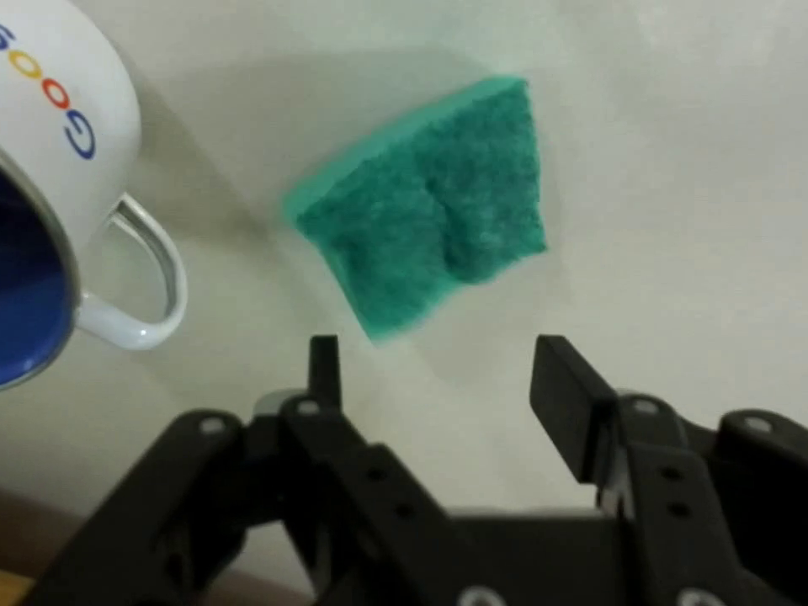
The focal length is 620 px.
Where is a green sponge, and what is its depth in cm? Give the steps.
Position in the image: (416, 213)
Endpoints: (329, 265), (536, 148)
Size in pixels = sqrt((536 - 329)**2 + (265 - 148)**2) = 238 px
True size ~ 8.4 cm
Distance from the camera = focal length * true size / size in pixels = 620 * 8.4 / 238 = 21.9 cm
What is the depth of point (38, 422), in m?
0.32
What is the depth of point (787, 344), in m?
0.27
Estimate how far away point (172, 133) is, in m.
0.21
